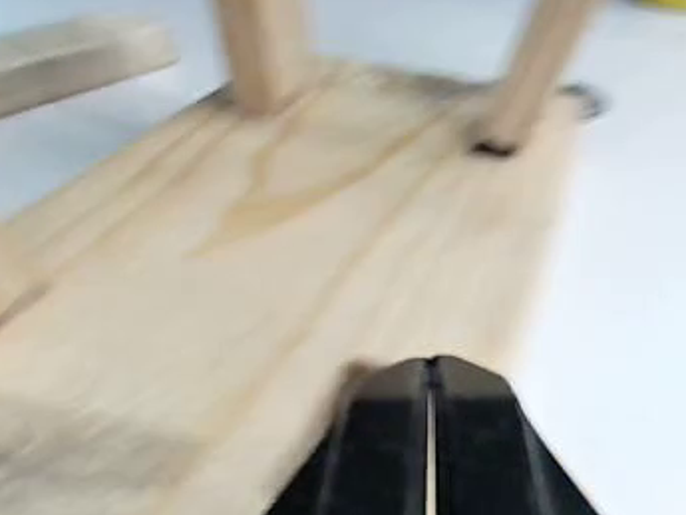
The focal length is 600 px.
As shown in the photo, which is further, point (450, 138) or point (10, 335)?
point (450, 138)

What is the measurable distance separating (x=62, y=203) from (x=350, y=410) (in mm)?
155

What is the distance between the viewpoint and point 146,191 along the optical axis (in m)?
0.207

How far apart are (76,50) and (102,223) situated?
0.466ft

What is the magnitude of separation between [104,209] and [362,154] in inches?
3.40

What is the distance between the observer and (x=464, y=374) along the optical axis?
8.3 cm

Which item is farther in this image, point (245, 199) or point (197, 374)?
point (245, 199)

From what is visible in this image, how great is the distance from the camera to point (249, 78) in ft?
0.806

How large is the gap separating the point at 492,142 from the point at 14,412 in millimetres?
170

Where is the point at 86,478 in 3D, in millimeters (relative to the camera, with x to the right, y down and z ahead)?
(-50, 43, 119)

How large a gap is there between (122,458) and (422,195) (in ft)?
0.395

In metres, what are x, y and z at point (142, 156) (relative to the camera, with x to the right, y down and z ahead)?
(-0.068, -0.033, 0.226)

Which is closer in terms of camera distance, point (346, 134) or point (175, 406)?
point (175, 406)

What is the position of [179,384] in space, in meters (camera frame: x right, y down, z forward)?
(-0.036, 0.029, 0.137)

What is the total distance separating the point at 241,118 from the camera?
249 mm

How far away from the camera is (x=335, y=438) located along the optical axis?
7.2cm

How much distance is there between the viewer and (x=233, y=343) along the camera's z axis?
147 mm

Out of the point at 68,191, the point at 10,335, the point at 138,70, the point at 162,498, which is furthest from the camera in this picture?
the point at 138,70

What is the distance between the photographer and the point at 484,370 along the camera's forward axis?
8.4 cm

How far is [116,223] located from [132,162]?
37 millimetres

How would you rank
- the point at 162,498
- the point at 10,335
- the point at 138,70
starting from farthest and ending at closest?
1. the point at 138,70
2. the point at 10,335
3. the point at 162,498

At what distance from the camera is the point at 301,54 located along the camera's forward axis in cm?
26.1

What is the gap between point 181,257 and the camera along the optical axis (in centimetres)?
17.7
